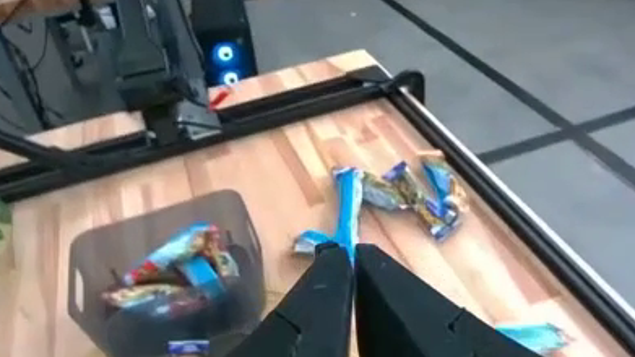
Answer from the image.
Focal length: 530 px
the surface at [104, 167] z distance from camera: 79.6 cm
farther from camera (the surface at [86, 129] vs the surface at [523, 109]): the surface at [523, 109]
closest to lens, the surface at [577, 260] or the surface at [536, 200]: the surface at [577, 260]
the surface at [265, 352]-to-surface at [575, 99] depth gap: 227.6 cm
the surface at [523, 109] to the surface at [86, 129] straight line: 192.4 cm
